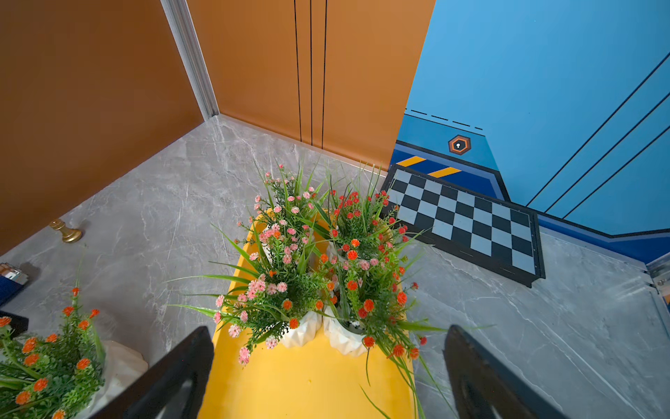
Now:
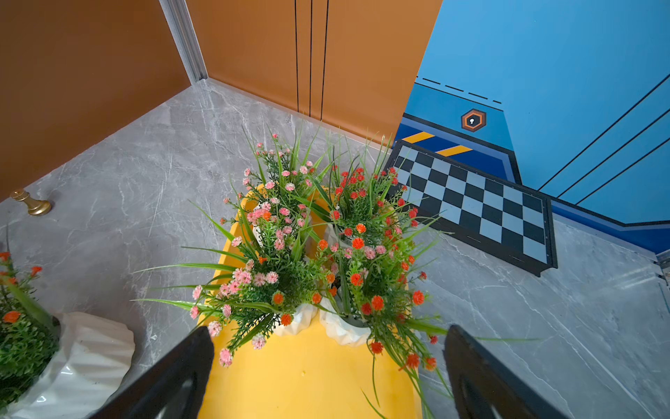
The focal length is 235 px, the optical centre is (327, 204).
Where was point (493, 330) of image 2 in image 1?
[488, 339]
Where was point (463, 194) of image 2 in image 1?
[454, 212]
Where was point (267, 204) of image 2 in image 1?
[276, 226]
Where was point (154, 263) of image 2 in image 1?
[172, 283]
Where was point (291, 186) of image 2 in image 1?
[296, 210]
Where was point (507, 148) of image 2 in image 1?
[492, 169]
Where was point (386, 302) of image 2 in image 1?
[377, 305]
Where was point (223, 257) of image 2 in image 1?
[237, 272]
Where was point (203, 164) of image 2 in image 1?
[216, 192]
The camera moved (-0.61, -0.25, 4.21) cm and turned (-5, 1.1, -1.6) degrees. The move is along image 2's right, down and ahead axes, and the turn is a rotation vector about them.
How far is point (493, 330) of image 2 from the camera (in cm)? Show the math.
Same point in image 1: (488, 339)
Lens distortion: small, but non-square pixels can throw off triangulation
Depth: about 35.5 cm
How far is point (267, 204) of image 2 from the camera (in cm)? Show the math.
Same point in image 1: (276, 226)
Lens distortion: small
With the camera's turn undone = (276, 226) rotated by (5, -1.1, 1.6) degrees = (271, 204)
Shift in x = 271 - 267 = 4 px, too small to triangulate
Depth: about 26.1 cm
